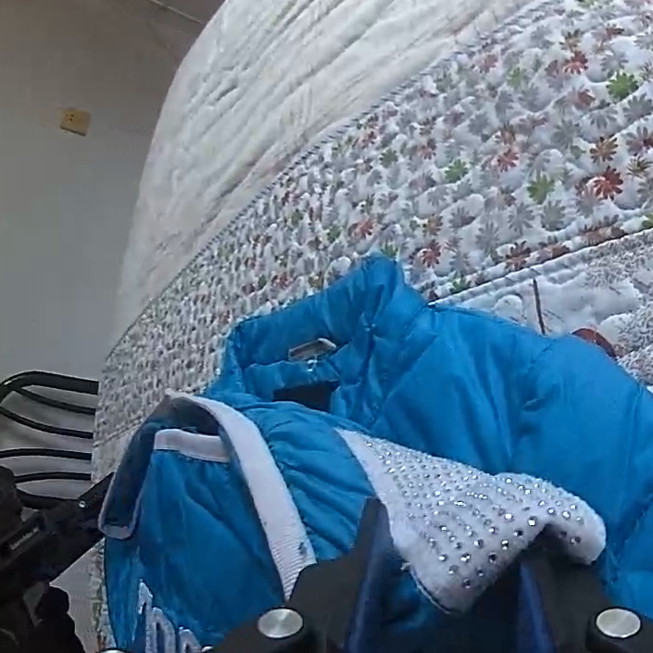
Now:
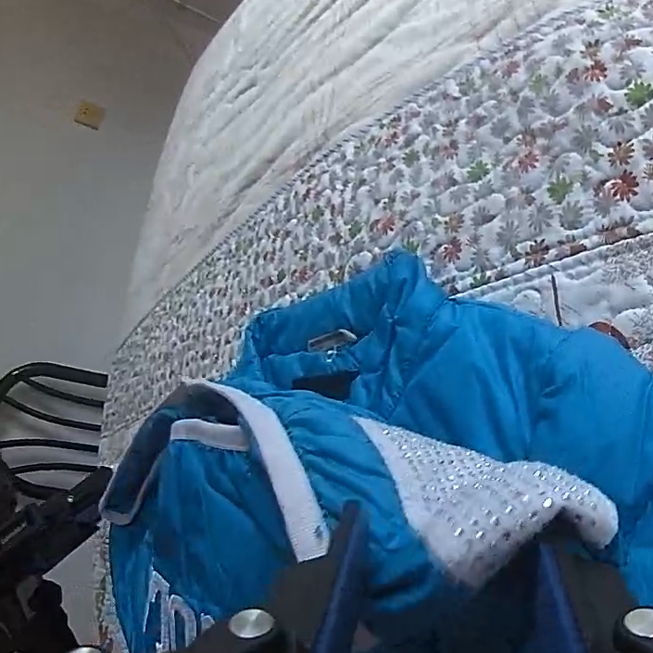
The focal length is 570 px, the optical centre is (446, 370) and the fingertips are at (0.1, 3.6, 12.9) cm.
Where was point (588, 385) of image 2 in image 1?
[572, 396]
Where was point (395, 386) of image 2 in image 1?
[375, 398]
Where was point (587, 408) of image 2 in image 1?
[571, 420]
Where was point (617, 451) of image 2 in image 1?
[603, 467]
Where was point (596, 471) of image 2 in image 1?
[581, 487]
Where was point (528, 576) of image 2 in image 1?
[511, 593]
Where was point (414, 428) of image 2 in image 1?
[397, 441]
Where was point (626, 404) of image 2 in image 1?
[612, 415]
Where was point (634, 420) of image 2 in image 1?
[620, 432]
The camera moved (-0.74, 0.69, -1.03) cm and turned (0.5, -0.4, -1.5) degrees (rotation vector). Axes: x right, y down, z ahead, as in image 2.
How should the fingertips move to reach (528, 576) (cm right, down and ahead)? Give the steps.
Match in image 1: (511, 593)
Lens distortion: too large to triangulate
Estimated depth ~ 12.1 cm
Right of the camera ~ 1.8 cm
Down from the camera ~ 4.6 cm
Offset = (right, down, depth) - fingertips = (1.8, 4.6, 12.1) - (0.1, 3.6, 12.9) = (1.7, 1.0, -0.8) cm
Between the fingers? yes
